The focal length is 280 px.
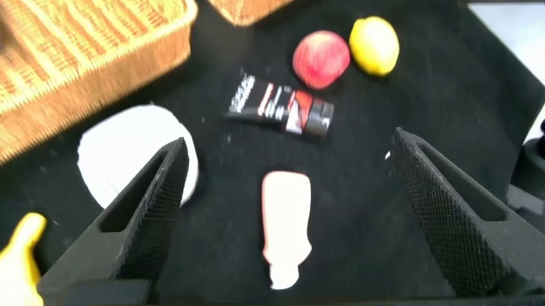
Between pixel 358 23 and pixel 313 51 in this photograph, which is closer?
pixel 313 51

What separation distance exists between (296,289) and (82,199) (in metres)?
0.228

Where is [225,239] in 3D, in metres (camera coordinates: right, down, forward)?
(-0.043, 0.090, 0.282)

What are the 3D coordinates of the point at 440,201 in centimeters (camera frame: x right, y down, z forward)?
(5.5, 1.6, 8.6)

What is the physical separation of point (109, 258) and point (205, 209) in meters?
0.223

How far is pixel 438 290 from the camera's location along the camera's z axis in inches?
13.47

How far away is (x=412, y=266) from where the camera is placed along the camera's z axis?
343 millimetres

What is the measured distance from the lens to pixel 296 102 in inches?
12.75

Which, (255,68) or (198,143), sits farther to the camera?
(255,68)

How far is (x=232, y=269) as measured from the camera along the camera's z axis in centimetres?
27.4

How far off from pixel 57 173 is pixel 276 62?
28.5cm

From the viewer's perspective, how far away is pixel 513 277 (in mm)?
62

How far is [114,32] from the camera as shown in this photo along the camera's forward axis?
312 mm

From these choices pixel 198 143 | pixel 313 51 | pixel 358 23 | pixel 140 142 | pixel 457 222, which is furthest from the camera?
pixel 358 23

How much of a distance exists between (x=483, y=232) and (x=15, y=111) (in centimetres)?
29.1

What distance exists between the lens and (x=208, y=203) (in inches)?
11.38

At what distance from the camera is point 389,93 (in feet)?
1.445

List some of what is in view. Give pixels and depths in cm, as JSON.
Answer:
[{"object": "pink bottle", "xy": [285, 222], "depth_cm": 28.0}]
